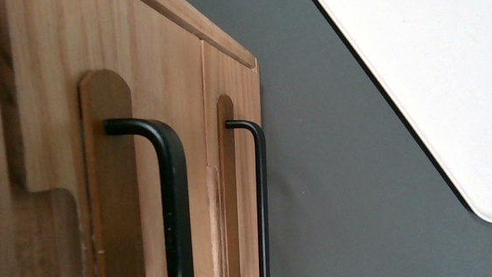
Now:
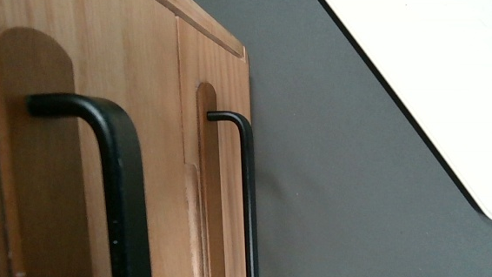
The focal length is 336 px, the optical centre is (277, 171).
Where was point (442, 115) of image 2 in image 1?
[436, 121]
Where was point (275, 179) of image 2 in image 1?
[283, 178]
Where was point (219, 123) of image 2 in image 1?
[235, 130]
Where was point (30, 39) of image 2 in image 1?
[105, 77]
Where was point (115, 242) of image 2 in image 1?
[169, 229]
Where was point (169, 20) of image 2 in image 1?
[196, 45]
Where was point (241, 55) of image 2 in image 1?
[253, 66]
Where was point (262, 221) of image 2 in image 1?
[271, 217]
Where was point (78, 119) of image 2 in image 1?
[136, 136]
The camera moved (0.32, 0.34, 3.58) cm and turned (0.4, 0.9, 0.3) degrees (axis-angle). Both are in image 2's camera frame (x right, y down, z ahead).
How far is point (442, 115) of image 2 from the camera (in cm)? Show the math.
In image 1: (436, 121)
Lens distortion: small
Without the rotation = (436, 121) rotated by (-0.4, -0.9, -0.3) degrees = (429, 123)
Parallax in x = 429 − 442 = -13 px
Pixels from centre = 429 − 277 = 152 px
Depth = (focal length × move right − pixels from centre × move ahead) ÷ parallax = (336 × 0.32 − 152 × 3.58) ÷ (-13) = (107.52 − 544.16) ÷ (-13) = -436.64 ÷ (-13) = 33.6 cm
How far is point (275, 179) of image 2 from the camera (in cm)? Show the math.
In image 1: (283, 178)
Lens distortion: small
Without the rotation = (283, 178) rotated by (-0.4, -0.9, -0.3) degrees = (278, 180)
Parallax in x = 278 − 275 = 3 px, too small to triangulate
Depth by eye ≈ 38.3 cm
